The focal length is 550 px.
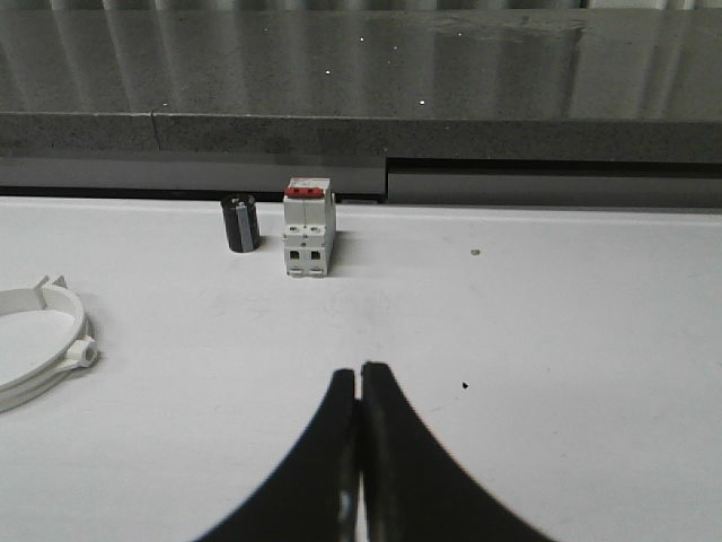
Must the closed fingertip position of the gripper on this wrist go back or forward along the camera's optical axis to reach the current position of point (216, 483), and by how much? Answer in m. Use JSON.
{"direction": "forward", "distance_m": 0.194}

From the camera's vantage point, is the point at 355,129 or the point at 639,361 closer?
the point at 639,361

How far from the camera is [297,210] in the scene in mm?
459

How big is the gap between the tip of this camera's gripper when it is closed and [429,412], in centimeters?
24.4

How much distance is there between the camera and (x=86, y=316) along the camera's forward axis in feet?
1.36

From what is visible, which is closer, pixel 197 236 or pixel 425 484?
pixel 425 484

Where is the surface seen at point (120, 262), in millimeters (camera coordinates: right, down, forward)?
(-213, 4, 502)

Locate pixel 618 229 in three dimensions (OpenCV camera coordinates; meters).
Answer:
(0.249, -0.027, 0.532)

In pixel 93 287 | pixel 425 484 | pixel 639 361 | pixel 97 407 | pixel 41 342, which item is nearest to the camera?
pixel 425 484

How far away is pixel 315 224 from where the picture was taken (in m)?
0.47

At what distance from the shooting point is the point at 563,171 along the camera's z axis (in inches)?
22.36

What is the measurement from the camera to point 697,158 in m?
0.51

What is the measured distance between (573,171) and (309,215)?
0.28 meters

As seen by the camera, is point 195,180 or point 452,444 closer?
point 452,444

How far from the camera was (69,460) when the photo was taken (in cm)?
32.6

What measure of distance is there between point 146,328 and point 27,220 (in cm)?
24.4

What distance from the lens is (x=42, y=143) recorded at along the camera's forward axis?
56.6 cm

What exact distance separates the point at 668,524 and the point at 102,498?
0.975ft

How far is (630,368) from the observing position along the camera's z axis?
0.38 m

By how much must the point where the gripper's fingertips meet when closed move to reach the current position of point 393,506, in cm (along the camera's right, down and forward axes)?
(0.1, -0.2, -4.8)

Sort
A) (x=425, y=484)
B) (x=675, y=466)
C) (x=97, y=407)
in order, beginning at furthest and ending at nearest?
(x=97, y=407) > (x=675, y=466) > (x=425, y=484)

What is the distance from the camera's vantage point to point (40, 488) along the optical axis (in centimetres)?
31.0

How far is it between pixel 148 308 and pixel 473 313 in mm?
257

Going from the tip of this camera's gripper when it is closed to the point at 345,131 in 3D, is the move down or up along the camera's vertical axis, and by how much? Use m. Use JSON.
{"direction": "up", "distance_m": 0.153}

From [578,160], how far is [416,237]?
0.19 m

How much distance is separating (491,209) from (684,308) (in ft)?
0.66

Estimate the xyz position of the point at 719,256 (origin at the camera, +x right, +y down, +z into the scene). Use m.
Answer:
(0.316, -0.001, 0.490)
